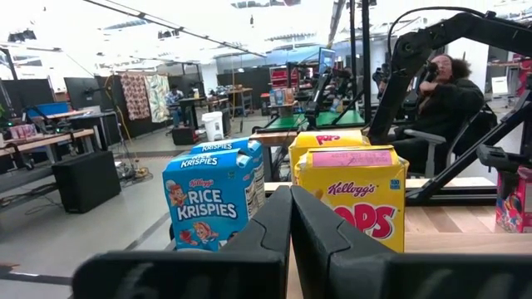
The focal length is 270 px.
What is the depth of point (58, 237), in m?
2.63
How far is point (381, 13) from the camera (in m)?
4.39
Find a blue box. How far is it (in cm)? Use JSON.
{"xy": [208, 178], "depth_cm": 23.1}
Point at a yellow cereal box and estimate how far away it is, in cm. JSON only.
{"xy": [353, 177], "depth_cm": 19.5}
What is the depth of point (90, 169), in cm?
318.5
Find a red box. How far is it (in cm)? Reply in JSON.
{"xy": [514, 206], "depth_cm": 48.6}
